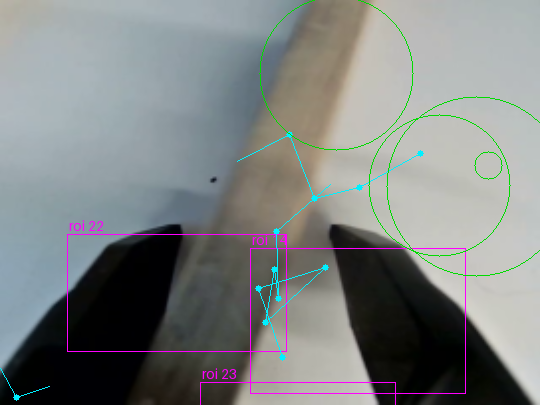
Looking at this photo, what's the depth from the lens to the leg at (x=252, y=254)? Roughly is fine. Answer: around 8 centimetres
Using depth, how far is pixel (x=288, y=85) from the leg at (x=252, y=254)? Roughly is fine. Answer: around 7 centimetres
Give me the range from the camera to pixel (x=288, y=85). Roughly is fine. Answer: around 10 centimetres
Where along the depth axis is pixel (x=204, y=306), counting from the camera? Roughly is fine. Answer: around 7 centimetres
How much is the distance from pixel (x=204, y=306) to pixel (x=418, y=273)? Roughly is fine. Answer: around 6 centimetres
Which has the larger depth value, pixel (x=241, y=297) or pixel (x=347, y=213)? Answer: pixel (x=347, y=213)
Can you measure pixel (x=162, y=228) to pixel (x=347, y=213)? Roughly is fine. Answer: around 7 centimetres
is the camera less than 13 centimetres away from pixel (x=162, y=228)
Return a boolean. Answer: true
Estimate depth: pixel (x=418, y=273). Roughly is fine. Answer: around 6 centimetres
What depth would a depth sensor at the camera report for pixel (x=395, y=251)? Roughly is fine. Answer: around 7 centimetres
